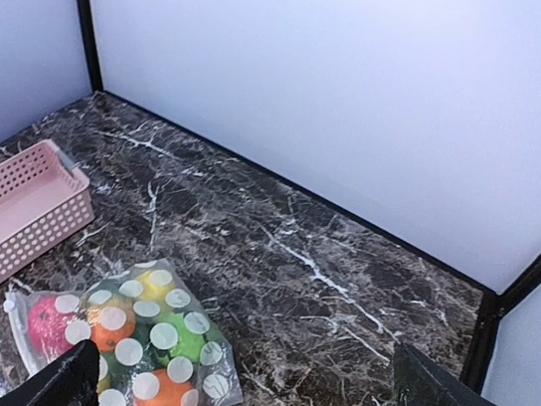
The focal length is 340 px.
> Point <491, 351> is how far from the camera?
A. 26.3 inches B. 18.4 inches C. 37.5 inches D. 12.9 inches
B
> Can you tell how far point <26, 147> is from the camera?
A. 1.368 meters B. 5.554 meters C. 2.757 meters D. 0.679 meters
D
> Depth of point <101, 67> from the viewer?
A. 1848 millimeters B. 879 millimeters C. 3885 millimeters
B
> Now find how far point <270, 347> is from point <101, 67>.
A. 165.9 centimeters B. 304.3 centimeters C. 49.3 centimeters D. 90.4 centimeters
D
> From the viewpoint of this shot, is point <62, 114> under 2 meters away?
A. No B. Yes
B
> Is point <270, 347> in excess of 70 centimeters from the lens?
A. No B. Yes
A
